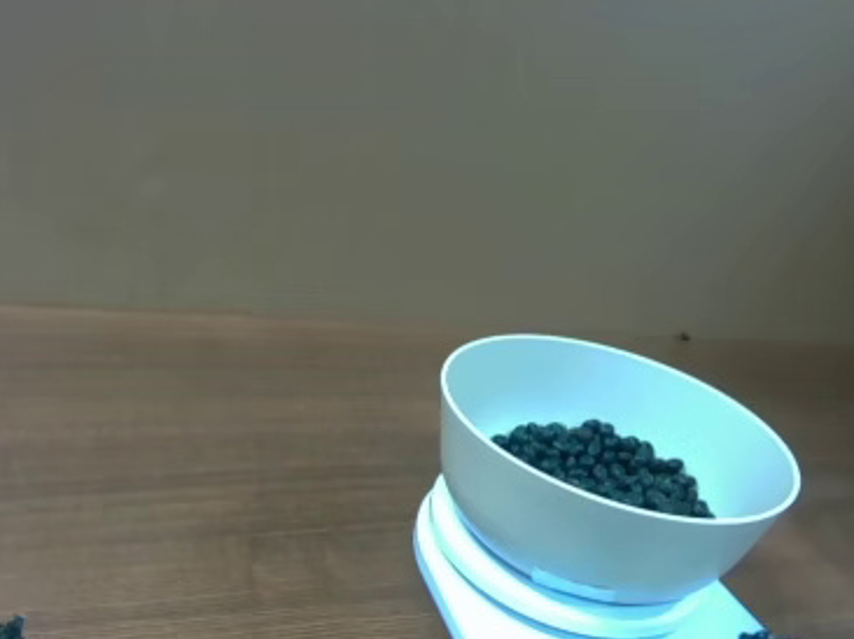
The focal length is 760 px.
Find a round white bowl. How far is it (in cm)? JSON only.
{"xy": [605, 551], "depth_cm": 29.4}
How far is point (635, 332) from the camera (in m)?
0.759
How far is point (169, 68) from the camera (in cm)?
52.0
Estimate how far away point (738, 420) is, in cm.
38.2
